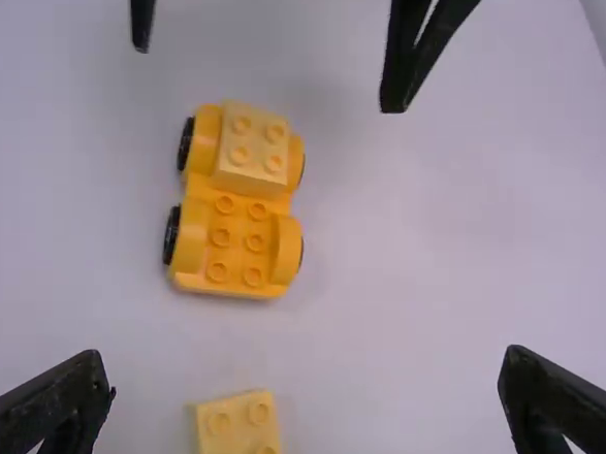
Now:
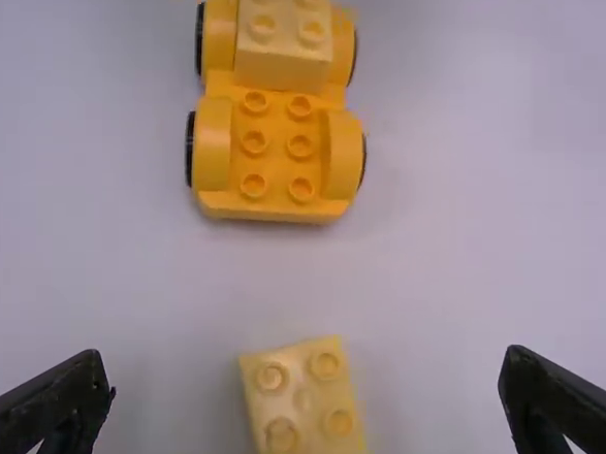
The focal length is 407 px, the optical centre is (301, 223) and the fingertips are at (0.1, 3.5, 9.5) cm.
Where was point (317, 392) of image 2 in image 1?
[252, 433]
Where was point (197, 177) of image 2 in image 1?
[177, 261]
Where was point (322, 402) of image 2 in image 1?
[255, 441]
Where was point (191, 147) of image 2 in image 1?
[174, 236]
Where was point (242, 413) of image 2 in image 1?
[191, 447]
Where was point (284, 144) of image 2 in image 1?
[244, 240]
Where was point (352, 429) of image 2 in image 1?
out of view
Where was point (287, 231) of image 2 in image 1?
[239, 304]
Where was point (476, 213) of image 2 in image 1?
[380, 295]
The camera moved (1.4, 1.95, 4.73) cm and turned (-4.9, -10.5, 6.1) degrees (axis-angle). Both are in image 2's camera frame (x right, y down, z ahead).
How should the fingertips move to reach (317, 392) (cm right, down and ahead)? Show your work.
Match in image 1: (252, 433)
Lens distortion: small
Corrected for the turn = (252, 433) rotated by (4.9, 10.5, -6.1) degrees = (347, 391)
Disparity in x = 347 − 317 = 30 px
Pixels from centre = 347 − 301 = 46 px
Depth = (focal length × move right − pixels from centre × move ahead) / disparity = (407 × 1.4 − 46 × 4.73) / 30 = (569.8 − 217.58) / 30 = 352.22 / 30 = 11.7 cm
Right of the camera = (x − centre x) × depth / focal length = (317 − 301) × 11.7 / 407 = 0.5 cm
Down from the camera = (y − centre y) × depth / focal length = (392 − 223) × 11.7 / 407 = 4.9 cm
From the fingertips = (right, down, depth) − fingertips = (0.5, 4.9, 11.7) − (0.1, 3.5, 9.5) = (0.4, 1.4, 2.2) cm
Would the fingertips close on that exact spot? no
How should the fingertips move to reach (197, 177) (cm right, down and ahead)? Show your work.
Match in image 1: (177, 261)
Lens distortion: small
Corrected for the turn = (177, 261) rotated by (4.9, 10.5, -6.1) degrees = (258, 234)
Disparity in x = 258 − 197 = 61 px
Pixels from centre = 258 − 301 = -43 px
Depth = (focal length × move right − pixels from centre × move ahead) / disparity = (407 × 1.4 − (-43) × 4.73) / 61 = (569.8 − (-203.39)) / 61 = 773.19 / 61 = 12.7 cm
Right of the camera = (x − centre x) × depth / focal length = (197 − 301) × 12.7 / 407 = -3.2 cm
Down from the camera = (y − centre y) × depth / focal length = (177 − 223) × 12.7 / 407 = -1.4 cm
From the fingertips = (right, down, depth) − fingertips = (-3.2, -1.4, 12.7) − (0.1, 3.5, 9.5) = (-3.3, -4.9, 3.2) cm
Would the fingertips close on that exact spot? no
